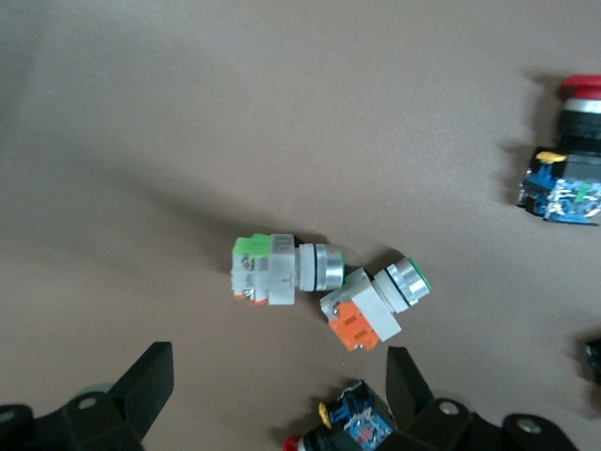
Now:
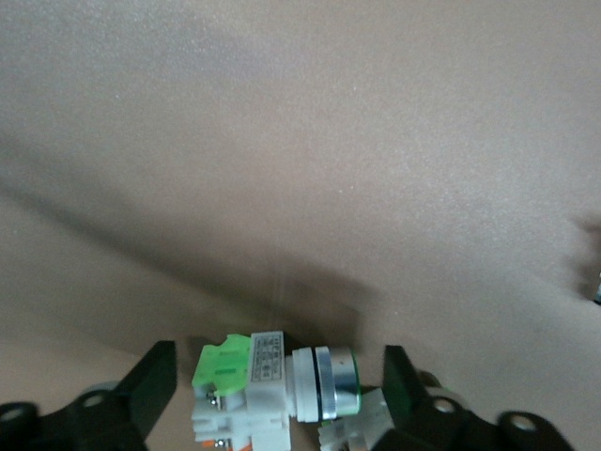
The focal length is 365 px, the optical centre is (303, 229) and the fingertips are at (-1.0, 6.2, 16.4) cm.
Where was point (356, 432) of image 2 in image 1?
[344, 293]
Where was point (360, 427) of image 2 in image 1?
[347, 290]
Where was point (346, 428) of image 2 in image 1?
[337, 293]
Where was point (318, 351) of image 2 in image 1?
[318, 246]
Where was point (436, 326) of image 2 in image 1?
[398, 228]
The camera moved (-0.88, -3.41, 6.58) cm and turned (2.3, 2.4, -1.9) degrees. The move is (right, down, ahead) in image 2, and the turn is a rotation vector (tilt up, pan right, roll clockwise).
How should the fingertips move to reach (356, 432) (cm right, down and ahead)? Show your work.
In image 1: (344, 293)
Lens distortion: small
Corrected for the turn = (344, 293) rotated by (-2.3, -2.4, 1.9) degrees = (326, 309)
Disparity in y = 309 - 432 = -123 px
Pixels from centre = 309 - 229 = 80 px
Depth = (focal length · move down - pixels from centre · move ahead) / disparity = (365 · (-3.41) - 80 · 6.58) / (-123) = (-1244.65 - 526.4) / (-123) = -1771.05 / (-123) = 14.4 cm
Right of the camera = (x - centre x) · depth / focal length = (356 - 303) · 14.4 / 365 = 2.1 cm
Down from the camera = (y - centre y) · depth / focal length = (432 - 229) · 14.4 / 365 = 8.0 cm
Offset = (right, down, depth) - fingertips = (2.1, 8.0, 14.4) - (-1.0, 6.2, 16.4) = (3.1, 1.8, -2.0) cm
Would the fingertips close on that exact spot? maybe
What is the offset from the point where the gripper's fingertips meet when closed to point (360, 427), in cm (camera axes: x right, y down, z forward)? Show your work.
In image 1: (347, 290)
Lens distortion: small
Corrected for the turn = (347, 290) rotated by (-2.3, -2.4, 1.9) degrees = (330, 306)
Disparity in y = 306 - 427 = -121 px
Pixels from centre = 306 - 229 = 77 px
Depth = (focal length · move down - pixels from centre · move ahead) / disparity = (365 · (-3.41) - 77 · 6.58) / (-121) = (-1244.65 - 506.66) / (-121) = -1751.31 / (-121) = 14.5 cm
Right of the camera = (x - centre x) · depth / focal length = (360 - 303) · 14.5 / 365 = 2.3 cm
Down from the camera = (y - centre y) · depth / focal length = (427 - 229) · 14.5 / 365 = 7.9 cm
Offset = (right, down, depth) - fingertips = (2.3, 7.9, 14.5) - (-1.0, 6.2, 16.4) = (3.3, 1.7, -1.9) cm
Would the fingertips close on that exact spot? maybe
